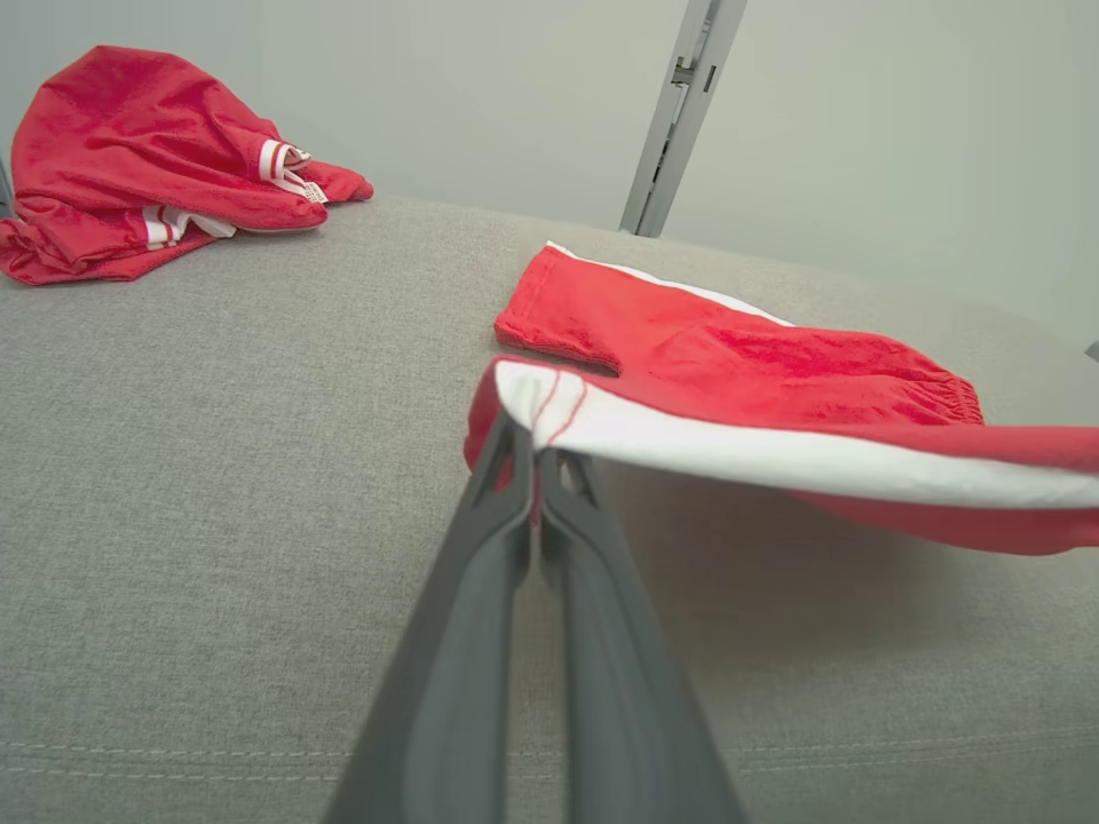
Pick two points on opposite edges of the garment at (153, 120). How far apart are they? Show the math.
Real span ≈ 13.4 cm
Opposite edges: (133, 49), (190, 250)
Span in pixels = √((190 − 133)² + (250 − 49)²) = 209 px
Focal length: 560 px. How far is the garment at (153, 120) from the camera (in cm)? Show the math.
Depth = focal length × real span ÷ span in pixels = 560 × 13.4 ÷ 209 = 35.9 cm
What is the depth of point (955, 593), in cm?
28.7
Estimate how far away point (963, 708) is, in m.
0.253
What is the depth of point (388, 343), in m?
0.336
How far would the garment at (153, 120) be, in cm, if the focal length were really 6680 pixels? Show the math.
Depth = focal length × real span ÷ span in pixels = 6680 × 13.4 ÷ 209 = 428.3 cm
